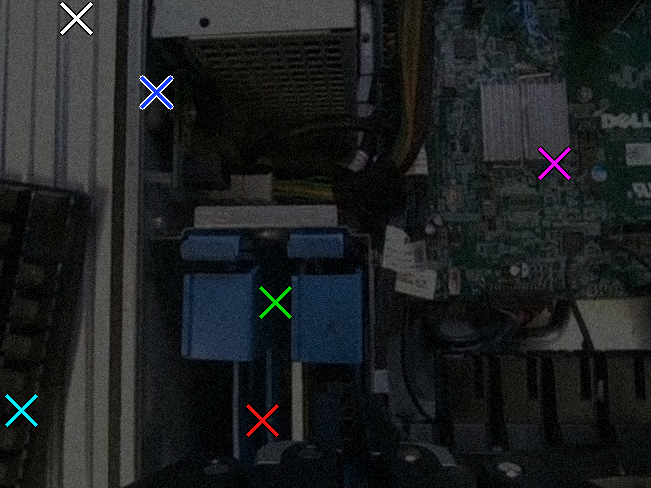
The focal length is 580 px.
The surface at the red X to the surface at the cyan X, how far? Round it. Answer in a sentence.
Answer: That's roughly 18 centimeters.
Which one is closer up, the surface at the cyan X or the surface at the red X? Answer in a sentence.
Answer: Pretty sure it's the surface at the red X.
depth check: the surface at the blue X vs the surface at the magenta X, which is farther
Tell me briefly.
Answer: The surface at the magenta X, I'd say.
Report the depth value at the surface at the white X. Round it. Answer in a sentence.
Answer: I'd say 36 centimeters.
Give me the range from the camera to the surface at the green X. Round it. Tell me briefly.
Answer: Around 21 centimeters.
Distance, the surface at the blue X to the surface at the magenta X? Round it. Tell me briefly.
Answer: Approximately 22 centimeters.
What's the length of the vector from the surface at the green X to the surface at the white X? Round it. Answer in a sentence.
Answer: That's roughly 27 centimeters.
